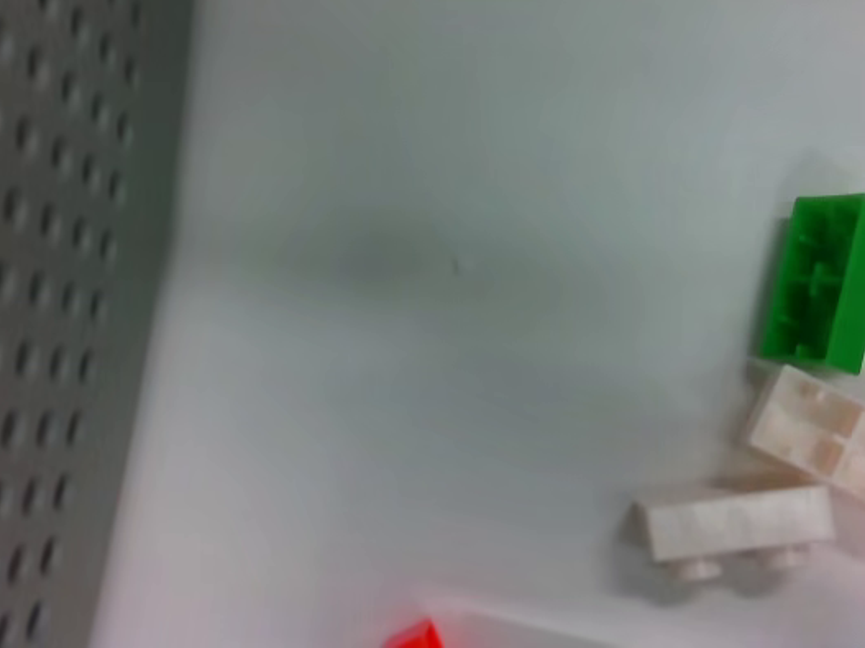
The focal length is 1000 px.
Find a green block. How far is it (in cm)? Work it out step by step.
Pixel: (826, 281)
Edges: (804, 366), (841, 195)
Apparent size = √((841 − 804)² + (366 − 195)²) = 175 px
Physical size ≈ 3.2 cm
Distance = focal length × physical size / apparent size = 1000 × 3.2 / 175 = 18.3 cm
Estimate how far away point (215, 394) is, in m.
0.201
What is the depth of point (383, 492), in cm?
19.5
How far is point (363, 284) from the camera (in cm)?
20.1
